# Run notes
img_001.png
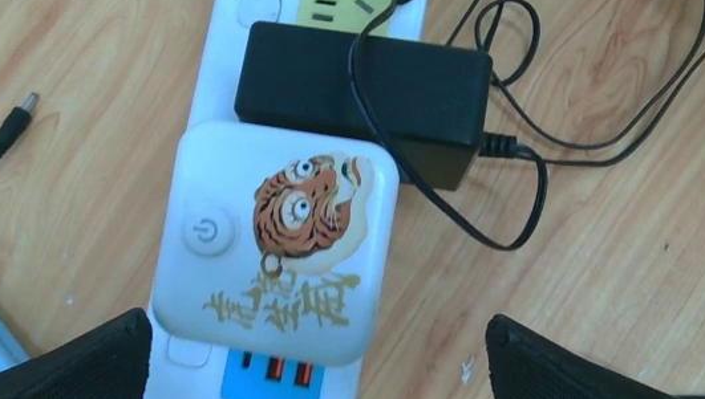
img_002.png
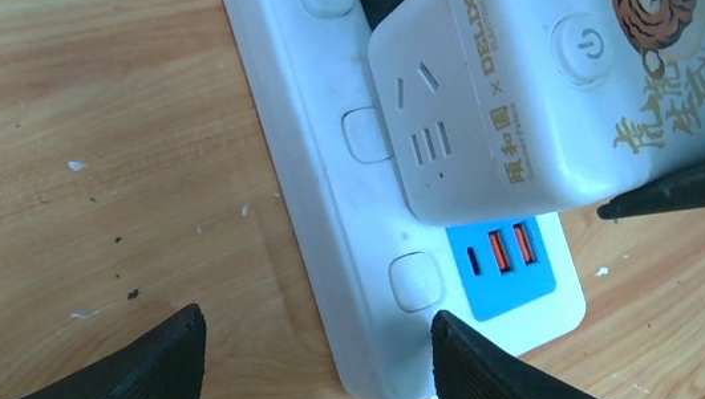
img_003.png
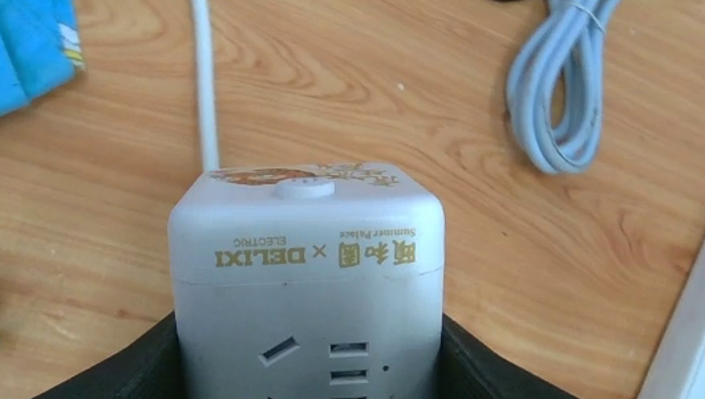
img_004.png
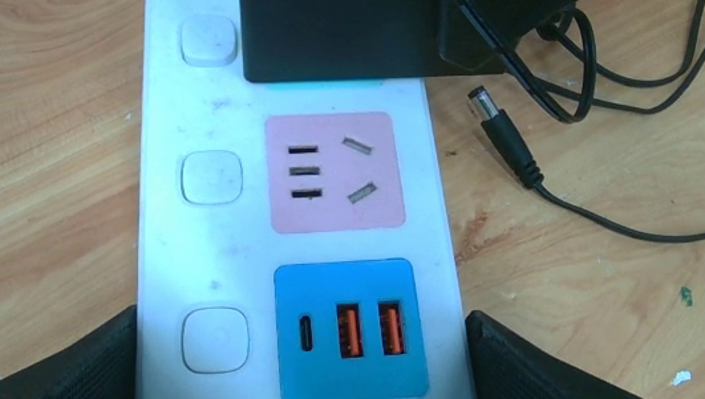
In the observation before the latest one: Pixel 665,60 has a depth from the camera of 39.2 centimeters.
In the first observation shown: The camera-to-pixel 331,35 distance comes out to 16.8 centimeters.
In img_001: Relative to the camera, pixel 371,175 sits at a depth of 14.0 centimeters.
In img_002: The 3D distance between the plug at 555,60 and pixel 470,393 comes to 6.3 centimeters.
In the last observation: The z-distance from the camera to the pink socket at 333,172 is 14.8 centimeters.
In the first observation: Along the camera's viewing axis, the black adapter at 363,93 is 14.7 centimeters out.
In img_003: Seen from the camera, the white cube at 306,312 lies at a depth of 11.2 centimeters.
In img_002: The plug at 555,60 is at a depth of 10.9 centimeters.
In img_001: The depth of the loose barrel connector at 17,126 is 23.6 centimeters.
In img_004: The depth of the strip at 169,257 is 13.4 centimeters.
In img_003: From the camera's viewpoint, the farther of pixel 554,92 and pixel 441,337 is pixel 554,92.
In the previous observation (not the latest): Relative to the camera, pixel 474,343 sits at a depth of 12.0 centimeters.
